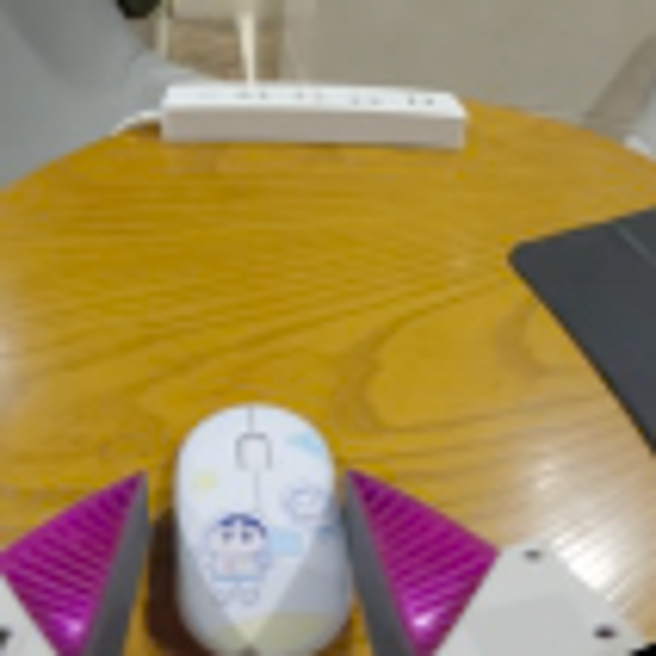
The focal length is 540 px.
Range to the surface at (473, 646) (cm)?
approximately 8.0 cm

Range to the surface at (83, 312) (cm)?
approximately 26.2 cm

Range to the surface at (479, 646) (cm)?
approximately 7.9 cm

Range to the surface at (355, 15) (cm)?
approximately 75.0 cm

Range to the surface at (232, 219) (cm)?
approximately 32.4 cm

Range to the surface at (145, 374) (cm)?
approximately 24.2 cm

